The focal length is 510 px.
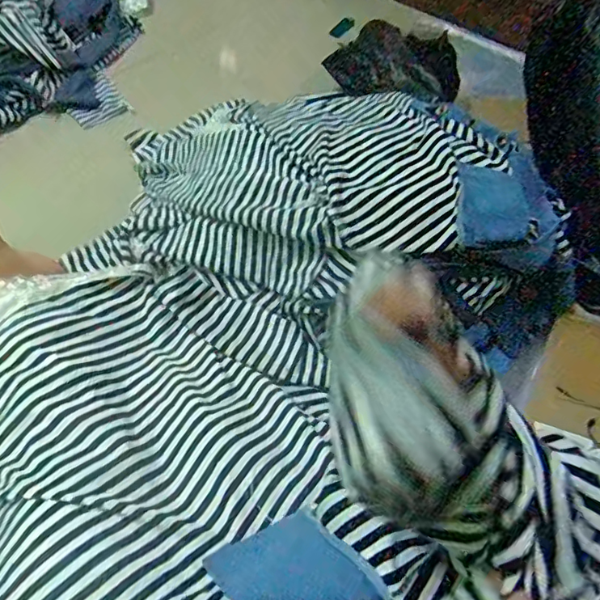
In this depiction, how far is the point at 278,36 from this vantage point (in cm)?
152.2

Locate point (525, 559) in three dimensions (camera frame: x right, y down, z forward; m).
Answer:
(0.115, 0.133, 0.263)

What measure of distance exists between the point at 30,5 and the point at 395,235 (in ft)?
2.524

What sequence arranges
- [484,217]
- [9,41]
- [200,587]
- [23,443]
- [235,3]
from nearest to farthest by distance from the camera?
[200,587] < [23,443] < [484,217] < [9,41] < [235,3]

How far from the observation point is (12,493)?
1.341 feet

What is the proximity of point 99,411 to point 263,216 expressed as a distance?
281mm

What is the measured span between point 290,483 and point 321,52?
1.384 metres

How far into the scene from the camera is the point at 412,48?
0.873m

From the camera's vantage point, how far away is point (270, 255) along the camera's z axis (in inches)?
25.01

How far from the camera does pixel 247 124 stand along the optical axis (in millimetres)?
689

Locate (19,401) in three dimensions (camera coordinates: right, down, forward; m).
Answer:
(-0.255, 0.092, 0.468)

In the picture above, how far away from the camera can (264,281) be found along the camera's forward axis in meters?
0.654

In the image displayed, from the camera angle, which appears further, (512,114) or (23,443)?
(512,114)

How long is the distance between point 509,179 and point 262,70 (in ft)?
4.209

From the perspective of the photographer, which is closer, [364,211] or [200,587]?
[200,587]

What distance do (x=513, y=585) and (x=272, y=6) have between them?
5.026ft

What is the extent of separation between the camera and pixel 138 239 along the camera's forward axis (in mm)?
688

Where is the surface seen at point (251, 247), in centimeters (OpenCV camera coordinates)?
(-6.1, -6.6, 64.0)

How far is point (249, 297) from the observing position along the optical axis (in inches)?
25.90

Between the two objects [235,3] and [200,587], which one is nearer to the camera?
[200,587]

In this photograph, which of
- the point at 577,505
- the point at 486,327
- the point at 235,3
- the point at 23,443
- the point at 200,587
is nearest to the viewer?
the point at 577,505

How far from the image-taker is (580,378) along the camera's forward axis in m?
0.641

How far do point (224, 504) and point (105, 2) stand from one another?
1.008m
